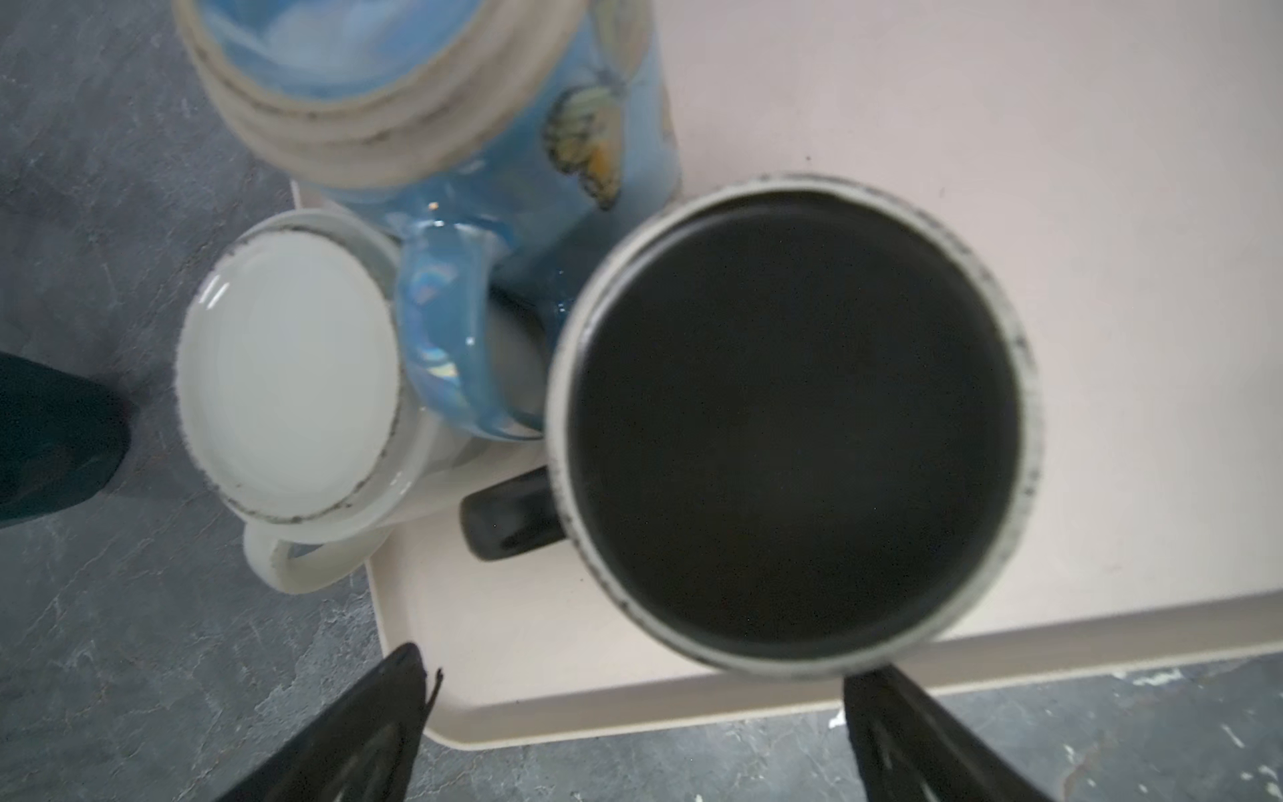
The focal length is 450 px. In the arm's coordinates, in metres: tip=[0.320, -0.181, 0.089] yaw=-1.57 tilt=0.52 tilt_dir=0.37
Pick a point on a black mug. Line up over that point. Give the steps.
Black mug: pixel (791, 423)
Going straight down, the gripper lands at: (675, 551)
Gap right in the picture: about 0.030 m
Gap up in the picture: about 0.049 m
Picture right, in the arm's axes = (cos(yaw), sin(yaw)) = (cos(-1.57), sin(-1.57)) = (0.001, -1.000)
Picture up, in the arm's axes = (-sin(yaw), cos(yaw)) = (1.000, 0.001)
Move = gap right * picture right + gap up * picture up = 0.030 * (0.001, -1.000) + 0.049 * (1.000, 0.001) = (0.049, -0.030) m
Goal = tip + move = (0.320, -0.181) + (0.049, -0.030) = (0.369, -0.211) m
Distance to move = sqrt(0.049^2 + (-0.030)^2) = 0.057 m
Lined up already (within 0.02 m)? 0.057 >= 0.02, so no
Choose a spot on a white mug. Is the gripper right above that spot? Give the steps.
White mug: pixel (291, 374)
Going straight down, the gripper lands at: (675, 551)
Gap right in the picture: about -0.088 m
Gap up in the picture: about 0.060 m
Picture right, in the arm's axes = (cos(yaw), sin(yaw)) = (cos(-1.57), sin(-1.57)) = (0.001, -1.000)
Picture up, in the arm's axes = (-sin(yaw), cos(yaw)) = (1.000, 0.001)
Move = gap right * picture right + gap up * picture up = -0.088 * (0.001, -1.000) + 0.060 * (1.000, 0.001) = (0.060, 0.088) m
Goal = tip + move = (0.320, -0.181) + (0.060, 0.088) = (0.380, -0.093) m
Distance to move = sqrt(0.060^2 + 0.088^2) = 0.107 m
Lined up (within 0.02 m)? 0.107 >= 0.02, so no
